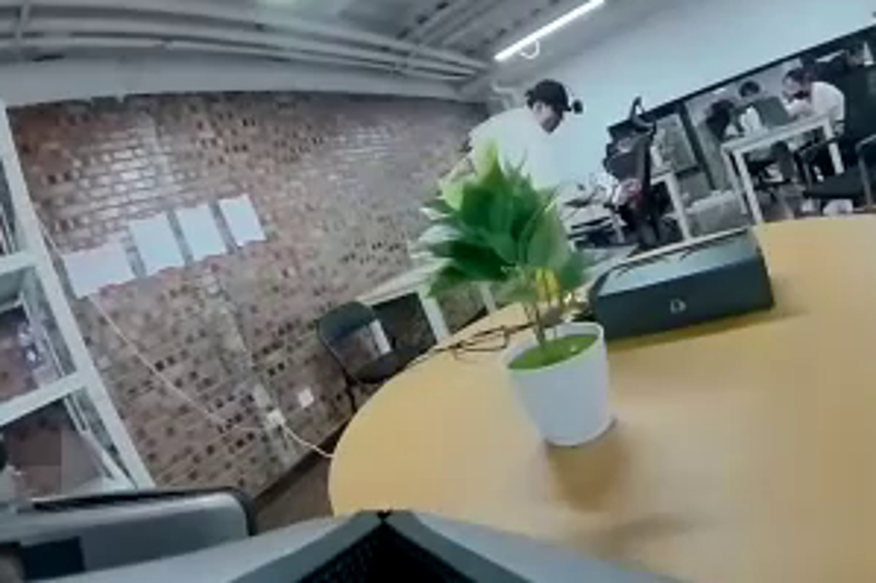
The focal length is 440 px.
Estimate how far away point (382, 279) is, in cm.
325.0
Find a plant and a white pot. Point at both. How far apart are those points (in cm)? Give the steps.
Plant: pixel (496, 232), depth ≈ 39.3 cm
White pot: pixel (566, 399), depth ≈ 39.2 cm
Offset across the image ≈ 16.8 cm
Depth offset = 39.3 - 39.2 = 0.1 cm
Total distance = √(offset across the image² + depth offset²) = √(16.8² + 0.1²) = 16.8 cm
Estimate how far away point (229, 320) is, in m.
2.270
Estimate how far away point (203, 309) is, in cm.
217.6
